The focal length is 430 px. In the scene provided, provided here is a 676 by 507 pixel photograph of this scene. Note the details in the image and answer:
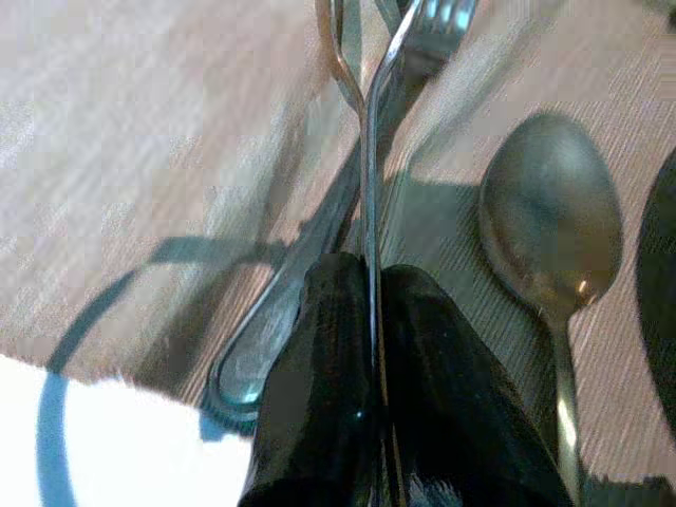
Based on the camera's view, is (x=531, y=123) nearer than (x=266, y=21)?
Yes

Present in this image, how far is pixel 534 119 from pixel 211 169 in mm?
107

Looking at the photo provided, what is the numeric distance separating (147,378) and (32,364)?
0.030m

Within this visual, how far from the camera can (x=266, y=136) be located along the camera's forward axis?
0.144 meters

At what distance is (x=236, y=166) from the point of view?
13.8cm

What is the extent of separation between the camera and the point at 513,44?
165 mm

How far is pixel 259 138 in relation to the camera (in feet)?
0.470

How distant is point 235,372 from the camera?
0.108 m

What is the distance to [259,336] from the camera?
0.112 metres

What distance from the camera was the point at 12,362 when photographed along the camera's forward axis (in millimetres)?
108

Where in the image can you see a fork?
(372,186)

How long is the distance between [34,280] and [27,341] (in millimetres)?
18

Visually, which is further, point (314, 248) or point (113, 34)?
point (113, 34)

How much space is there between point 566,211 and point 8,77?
19.3 centimetres

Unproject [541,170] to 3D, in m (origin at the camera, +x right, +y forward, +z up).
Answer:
(0.059, 0.123, 0.022)

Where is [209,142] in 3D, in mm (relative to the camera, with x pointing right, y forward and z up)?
(-43, 143, 35)

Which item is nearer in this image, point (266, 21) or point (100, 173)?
point (100, 173)

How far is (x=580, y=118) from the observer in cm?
14.8

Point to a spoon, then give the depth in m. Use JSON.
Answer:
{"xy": [550, 226], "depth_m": 0.114}
